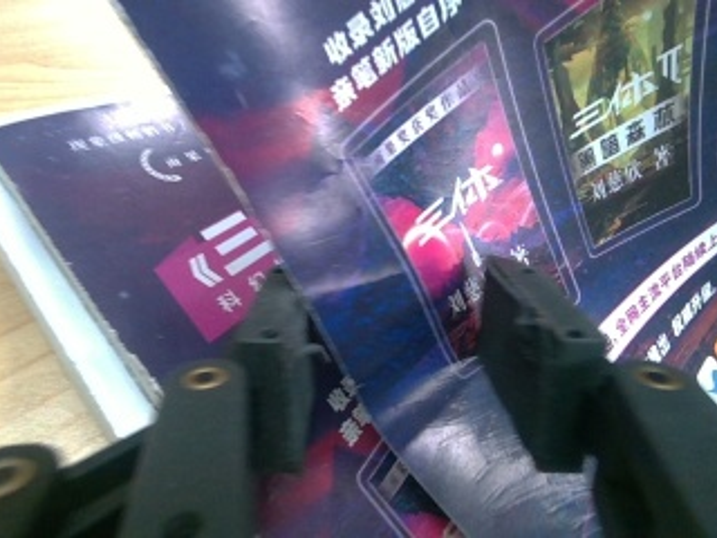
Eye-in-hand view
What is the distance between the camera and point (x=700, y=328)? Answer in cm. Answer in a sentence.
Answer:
The range from the camera to point (x=700, y=328) is 13.4 cm.
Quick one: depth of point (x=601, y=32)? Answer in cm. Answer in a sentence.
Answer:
Along the camera's viewing axis, point (x=601, y=32) is 9.2 cm out.
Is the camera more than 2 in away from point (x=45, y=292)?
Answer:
Yes.
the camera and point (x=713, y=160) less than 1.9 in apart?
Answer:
No.
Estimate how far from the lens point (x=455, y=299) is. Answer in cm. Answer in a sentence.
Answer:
From the lens, point (x=455, y=299) is about 9.8 cm away.
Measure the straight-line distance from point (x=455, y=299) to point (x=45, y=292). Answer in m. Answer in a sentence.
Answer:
The vector from point (x=455, y=299) to point (x=45, y=292) has a length of 0.093 m.
